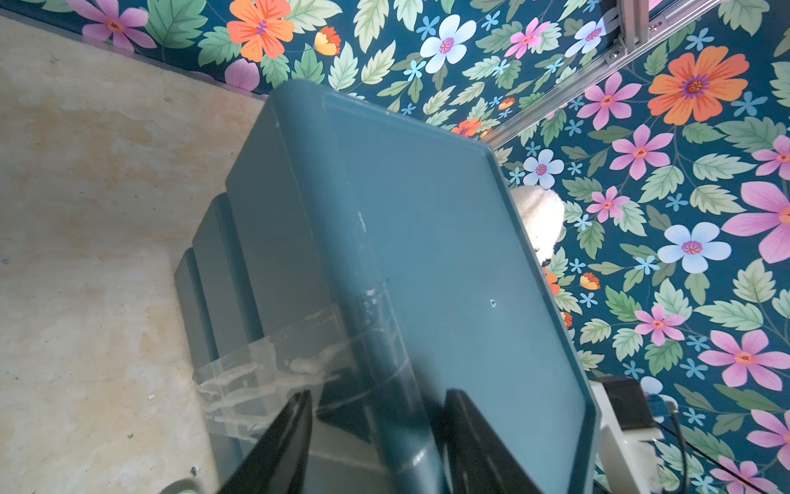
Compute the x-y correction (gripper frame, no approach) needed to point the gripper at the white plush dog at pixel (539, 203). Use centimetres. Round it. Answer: right 24 centimetres, then down 4 centimetres
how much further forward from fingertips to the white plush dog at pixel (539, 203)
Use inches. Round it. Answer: approximately 13 inches
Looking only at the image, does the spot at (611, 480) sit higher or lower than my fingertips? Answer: lower
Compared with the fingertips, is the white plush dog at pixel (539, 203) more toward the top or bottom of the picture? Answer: top
